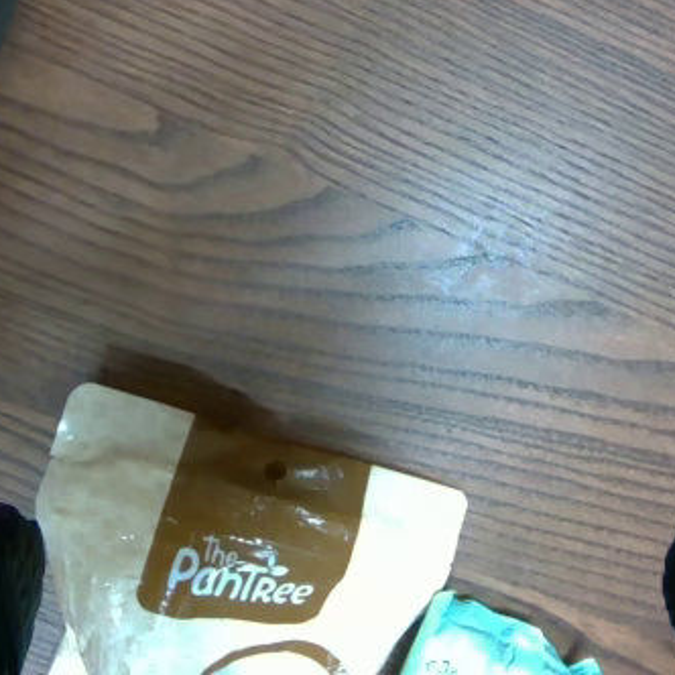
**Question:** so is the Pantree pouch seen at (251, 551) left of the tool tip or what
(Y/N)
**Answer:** Y

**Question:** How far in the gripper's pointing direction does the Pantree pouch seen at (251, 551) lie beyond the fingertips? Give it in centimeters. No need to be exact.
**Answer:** Roughly 10 centimeters.

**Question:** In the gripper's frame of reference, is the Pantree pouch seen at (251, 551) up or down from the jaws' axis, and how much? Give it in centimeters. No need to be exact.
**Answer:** Down: 10 centimeters.

